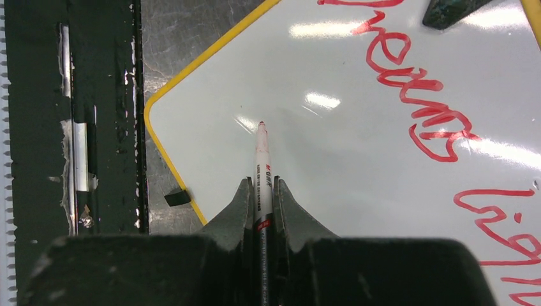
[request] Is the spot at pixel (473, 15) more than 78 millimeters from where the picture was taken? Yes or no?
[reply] Yes
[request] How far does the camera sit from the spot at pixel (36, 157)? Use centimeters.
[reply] About 26.8 centimeters
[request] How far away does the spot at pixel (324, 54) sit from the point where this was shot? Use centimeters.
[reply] About 18.1 centimeters
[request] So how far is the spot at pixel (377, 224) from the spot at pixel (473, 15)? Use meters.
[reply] About 0.140 meters
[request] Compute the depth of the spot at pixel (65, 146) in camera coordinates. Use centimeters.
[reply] About 27.3 centimeters
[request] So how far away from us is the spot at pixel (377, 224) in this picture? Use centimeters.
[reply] About 20.2 centimeters
